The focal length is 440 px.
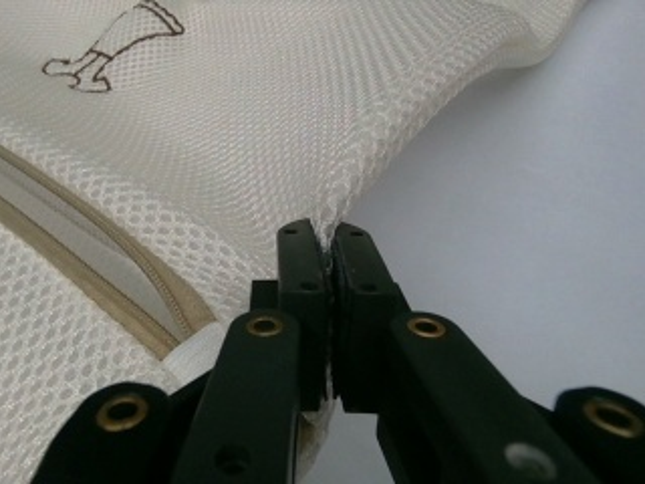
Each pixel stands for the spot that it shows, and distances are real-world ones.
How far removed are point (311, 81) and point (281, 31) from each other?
0.162ft

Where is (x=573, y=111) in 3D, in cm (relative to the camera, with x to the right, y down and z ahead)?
(12.5, -6.5, 23.2)

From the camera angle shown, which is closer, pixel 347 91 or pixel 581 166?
pixel 347 91

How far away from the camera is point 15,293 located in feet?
0.366

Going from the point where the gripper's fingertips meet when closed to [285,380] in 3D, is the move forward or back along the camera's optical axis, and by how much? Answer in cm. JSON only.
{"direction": "back", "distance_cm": 5.3}

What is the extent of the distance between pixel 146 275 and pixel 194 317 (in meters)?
0.019

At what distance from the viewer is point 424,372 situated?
0.204 ft

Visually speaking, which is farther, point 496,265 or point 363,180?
point 496,265

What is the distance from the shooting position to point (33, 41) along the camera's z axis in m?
0.235

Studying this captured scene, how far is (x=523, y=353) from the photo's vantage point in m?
0.164

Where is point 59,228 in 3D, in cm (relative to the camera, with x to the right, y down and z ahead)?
(-8.2, -0.4, 12.9)

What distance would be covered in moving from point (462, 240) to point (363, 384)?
12.2 centimetres

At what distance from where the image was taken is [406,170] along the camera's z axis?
206 mm

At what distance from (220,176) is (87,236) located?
6.2 cm

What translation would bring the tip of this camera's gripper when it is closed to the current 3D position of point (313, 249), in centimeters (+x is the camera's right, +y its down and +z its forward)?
(0.0, -0.5, -1.9)

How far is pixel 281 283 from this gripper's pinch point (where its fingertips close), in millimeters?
33

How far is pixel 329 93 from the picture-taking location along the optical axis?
17.7cm

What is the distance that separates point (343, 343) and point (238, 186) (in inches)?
3.97

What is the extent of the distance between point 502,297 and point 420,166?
70 mm

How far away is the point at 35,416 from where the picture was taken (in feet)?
0.297

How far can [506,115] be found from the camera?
228 millimetres

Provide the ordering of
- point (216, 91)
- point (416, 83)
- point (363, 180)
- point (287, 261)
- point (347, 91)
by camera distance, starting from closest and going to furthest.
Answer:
point (287, 261) < point (363, 180) < point (416, 83) < point (347, 91) < point (216, 91)

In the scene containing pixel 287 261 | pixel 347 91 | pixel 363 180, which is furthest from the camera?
pixel 347 91

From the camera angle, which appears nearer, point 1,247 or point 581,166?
point 1,247

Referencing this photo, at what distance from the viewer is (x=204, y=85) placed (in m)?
0.212

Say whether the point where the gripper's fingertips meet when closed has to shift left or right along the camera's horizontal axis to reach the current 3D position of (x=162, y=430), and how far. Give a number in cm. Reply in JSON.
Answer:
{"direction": "left", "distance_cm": 1.8}

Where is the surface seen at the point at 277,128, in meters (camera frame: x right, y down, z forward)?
(-0.019, -0.047, 0.180)
